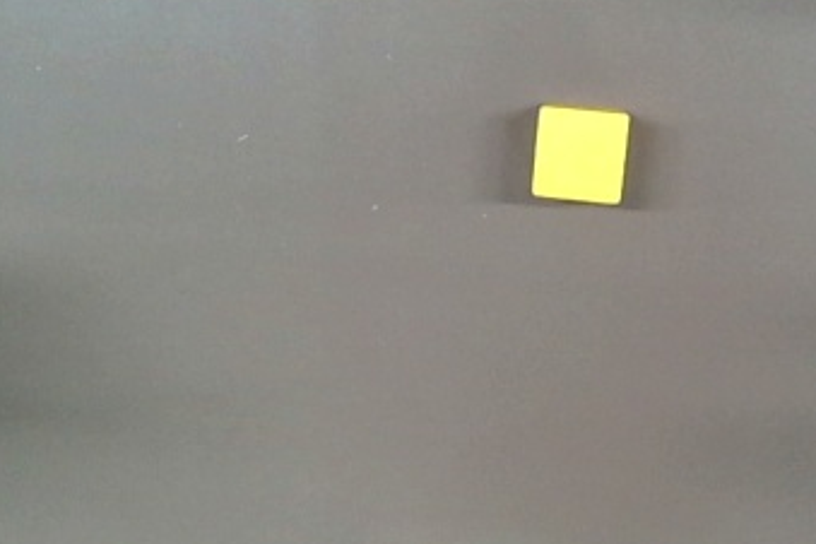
What gripper opening do I need for the yellow block? Approximately 4.9 cm
